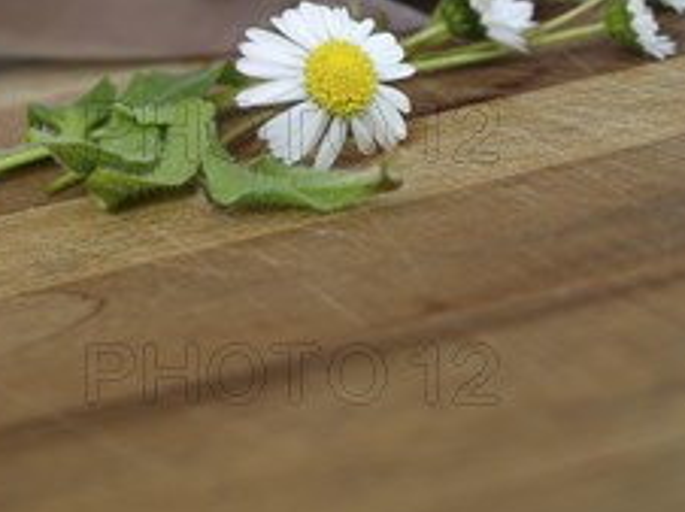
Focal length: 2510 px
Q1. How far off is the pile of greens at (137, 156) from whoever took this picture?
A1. About 31.3 centimeters

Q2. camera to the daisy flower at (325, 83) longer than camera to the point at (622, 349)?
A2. Yes

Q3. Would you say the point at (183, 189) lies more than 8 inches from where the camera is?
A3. Yes

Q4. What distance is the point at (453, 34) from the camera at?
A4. About 35.5 centimeters

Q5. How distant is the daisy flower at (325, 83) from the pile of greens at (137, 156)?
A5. About 2.6 centimeters

